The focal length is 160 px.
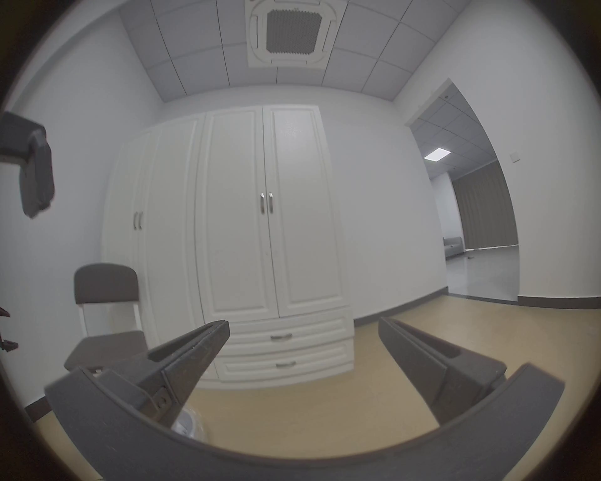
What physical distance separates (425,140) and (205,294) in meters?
4.752

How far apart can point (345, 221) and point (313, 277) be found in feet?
2.647

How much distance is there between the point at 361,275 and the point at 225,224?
4.030ft

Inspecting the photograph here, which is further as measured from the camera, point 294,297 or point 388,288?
point 388,288

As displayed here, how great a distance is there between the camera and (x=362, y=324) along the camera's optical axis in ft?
4.605

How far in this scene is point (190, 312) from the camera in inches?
28.07

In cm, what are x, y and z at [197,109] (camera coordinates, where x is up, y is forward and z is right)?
(156.1, 139.6, -122.4)

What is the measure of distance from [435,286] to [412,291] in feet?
1.423

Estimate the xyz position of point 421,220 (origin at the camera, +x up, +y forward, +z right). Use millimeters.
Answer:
(232, 1639, 1424)

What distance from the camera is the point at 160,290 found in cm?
69.5

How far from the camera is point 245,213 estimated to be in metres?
0.815

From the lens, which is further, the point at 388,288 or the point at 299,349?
the point at 388,288

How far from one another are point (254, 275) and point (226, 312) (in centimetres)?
24.4

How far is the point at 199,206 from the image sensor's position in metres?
0.778

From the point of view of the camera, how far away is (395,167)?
166.0 cm

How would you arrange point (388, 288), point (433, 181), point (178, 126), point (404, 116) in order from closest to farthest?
point (178, 126)
point (388, 288)
point (404, 116)
point (433, 181)

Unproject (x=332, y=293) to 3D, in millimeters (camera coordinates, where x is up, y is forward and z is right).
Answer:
(-281, 838, 173)

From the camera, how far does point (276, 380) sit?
0.745 meters

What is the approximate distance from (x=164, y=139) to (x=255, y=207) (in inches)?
33.68

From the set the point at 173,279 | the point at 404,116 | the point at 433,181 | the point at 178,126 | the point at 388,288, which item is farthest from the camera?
the point at 433,181

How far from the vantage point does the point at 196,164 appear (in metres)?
0.798

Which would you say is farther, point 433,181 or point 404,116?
point 433,181

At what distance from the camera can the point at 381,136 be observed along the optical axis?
169.6 cm
